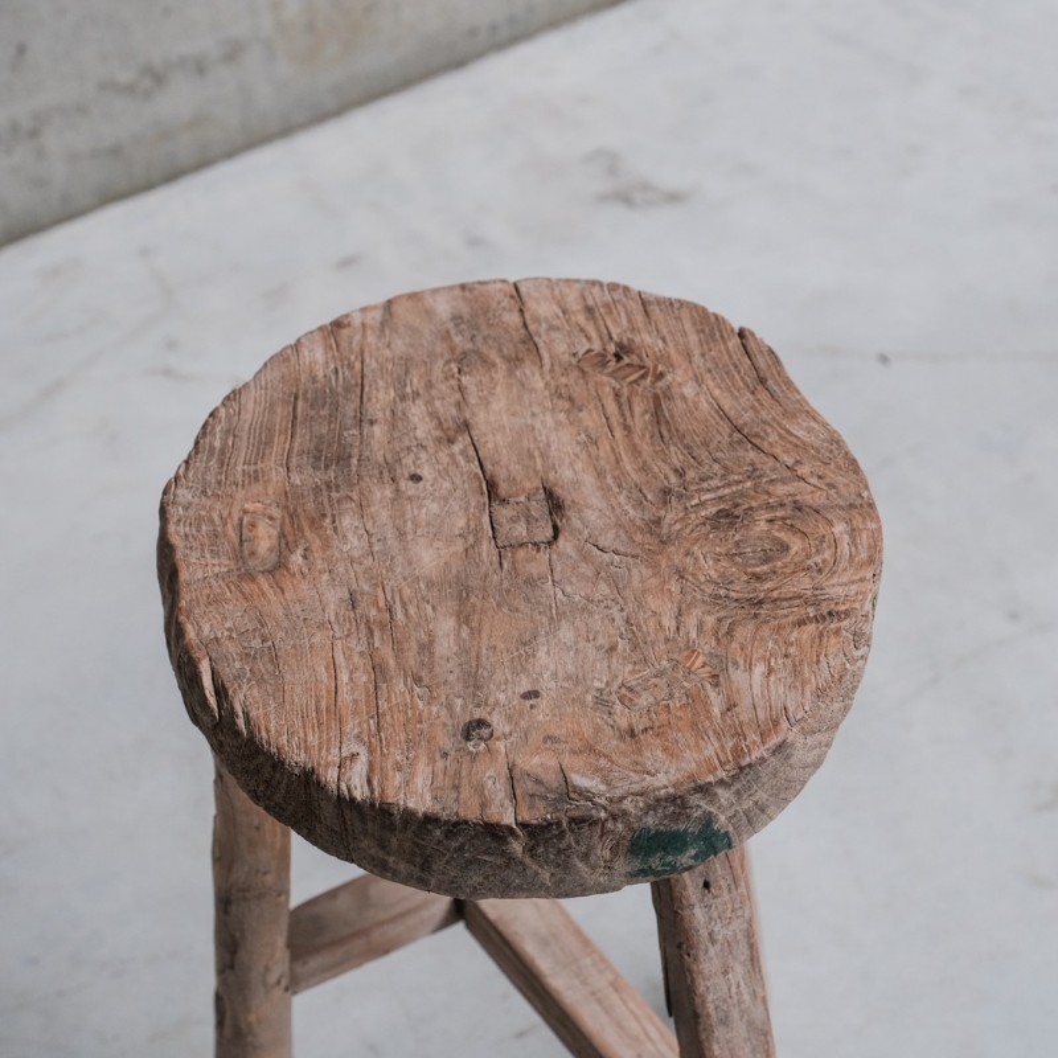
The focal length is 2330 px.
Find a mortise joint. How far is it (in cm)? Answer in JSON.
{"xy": [524, 519], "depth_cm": 101.4}
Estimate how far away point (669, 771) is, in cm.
89.8
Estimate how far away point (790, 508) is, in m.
1.006
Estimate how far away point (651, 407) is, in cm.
107.4
